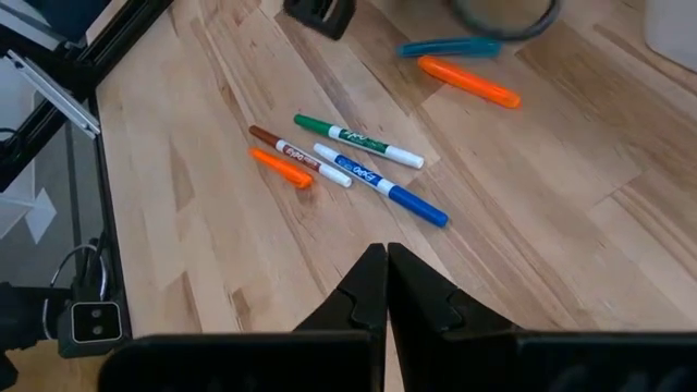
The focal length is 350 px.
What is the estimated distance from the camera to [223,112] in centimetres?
40.0

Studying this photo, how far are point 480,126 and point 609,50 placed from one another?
9.1 centimetres

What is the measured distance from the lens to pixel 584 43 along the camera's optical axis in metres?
0.237

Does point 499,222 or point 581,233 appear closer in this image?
point 581,233

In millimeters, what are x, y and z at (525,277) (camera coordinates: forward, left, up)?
(214, -104, -49)

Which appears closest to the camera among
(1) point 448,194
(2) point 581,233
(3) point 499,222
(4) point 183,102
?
(2) point 581,233

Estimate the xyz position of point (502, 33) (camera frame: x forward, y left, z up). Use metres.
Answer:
(0.267, -0.113, 0.125)

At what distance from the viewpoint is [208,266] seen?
13.47 inches

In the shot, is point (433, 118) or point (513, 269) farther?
point (433, 118)

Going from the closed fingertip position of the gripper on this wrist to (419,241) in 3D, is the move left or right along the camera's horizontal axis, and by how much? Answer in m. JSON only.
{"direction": "right", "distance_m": 0.036}

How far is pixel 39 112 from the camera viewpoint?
23.51 inches

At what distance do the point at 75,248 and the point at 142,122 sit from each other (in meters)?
1.990

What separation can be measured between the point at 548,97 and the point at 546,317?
0.143m

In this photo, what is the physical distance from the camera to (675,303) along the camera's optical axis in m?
0.179

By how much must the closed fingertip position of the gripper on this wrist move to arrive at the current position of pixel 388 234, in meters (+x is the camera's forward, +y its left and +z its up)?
(0.155, -0.015, -0.010)

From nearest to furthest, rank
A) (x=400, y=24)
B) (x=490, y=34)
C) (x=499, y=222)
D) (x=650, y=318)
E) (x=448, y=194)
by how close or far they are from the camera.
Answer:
(x=650, y=318) → (x=499, y=222) → (x=448, y=194) → (x=490, y=34) → (x=400, y=24)

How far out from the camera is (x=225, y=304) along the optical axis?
0.319m

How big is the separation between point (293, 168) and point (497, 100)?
175 mm

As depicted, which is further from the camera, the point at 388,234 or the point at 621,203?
the point at 388,234

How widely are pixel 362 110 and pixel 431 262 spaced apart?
0.477ft

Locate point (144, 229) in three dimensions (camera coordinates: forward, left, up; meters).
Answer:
(0.409, 0.245, -0.038)

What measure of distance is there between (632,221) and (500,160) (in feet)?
0.267

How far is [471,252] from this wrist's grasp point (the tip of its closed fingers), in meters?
0.142

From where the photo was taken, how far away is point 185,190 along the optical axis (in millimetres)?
393

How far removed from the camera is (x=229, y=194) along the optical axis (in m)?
0.357

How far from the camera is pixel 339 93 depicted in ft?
1.072

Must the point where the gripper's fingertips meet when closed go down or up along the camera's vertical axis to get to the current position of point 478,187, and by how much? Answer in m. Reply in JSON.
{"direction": "up", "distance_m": 0.025}
